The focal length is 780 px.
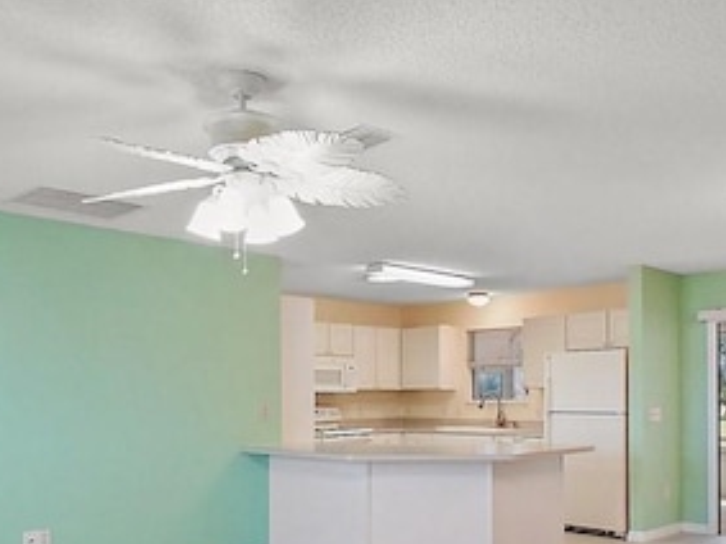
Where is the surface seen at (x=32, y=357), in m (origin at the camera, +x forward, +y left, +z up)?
(4.94, 2.11, -0.56)

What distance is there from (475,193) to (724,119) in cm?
150

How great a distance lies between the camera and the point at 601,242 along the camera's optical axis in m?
5.92

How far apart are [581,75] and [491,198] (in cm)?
175

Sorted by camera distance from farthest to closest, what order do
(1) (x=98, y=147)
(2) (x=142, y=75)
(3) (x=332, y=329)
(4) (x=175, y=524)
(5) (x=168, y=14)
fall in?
(3) (x=332, y=329), (4) (x=175, y=524), (1) (x=98, y=147), (2) (x=142, y=75), (5) (x=168, y=14)

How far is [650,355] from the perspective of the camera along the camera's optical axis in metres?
6.99

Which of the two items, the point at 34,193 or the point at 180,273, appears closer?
the point at 34,193

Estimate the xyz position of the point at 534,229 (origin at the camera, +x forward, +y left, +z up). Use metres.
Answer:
(5.46, -1.19, 0.27)

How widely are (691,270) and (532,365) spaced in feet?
6.12

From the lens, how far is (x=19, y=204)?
4759mm

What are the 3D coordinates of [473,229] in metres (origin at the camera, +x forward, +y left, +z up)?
(5.46, -0.77, 0.27)

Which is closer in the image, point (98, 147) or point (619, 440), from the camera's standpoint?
point (98, 147)

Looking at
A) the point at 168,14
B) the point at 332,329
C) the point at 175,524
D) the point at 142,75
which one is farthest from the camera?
the point at 332,329

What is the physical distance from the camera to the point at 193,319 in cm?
587

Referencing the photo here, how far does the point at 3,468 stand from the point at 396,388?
17.7ft

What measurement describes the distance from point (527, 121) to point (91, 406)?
3.46m

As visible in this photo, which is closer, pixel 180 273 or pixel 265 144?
pixel 265 144

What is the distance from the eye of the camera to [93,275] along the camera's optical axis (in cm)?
534

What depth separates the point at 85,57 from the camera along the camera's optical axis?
279 centimetres

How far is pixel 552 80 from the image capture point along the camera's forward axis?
117 inches

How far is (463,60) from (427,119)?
1.89 ft

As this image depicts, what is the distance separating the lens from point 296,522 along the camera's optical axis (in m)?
5.79

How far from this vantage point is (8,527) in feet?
15.4
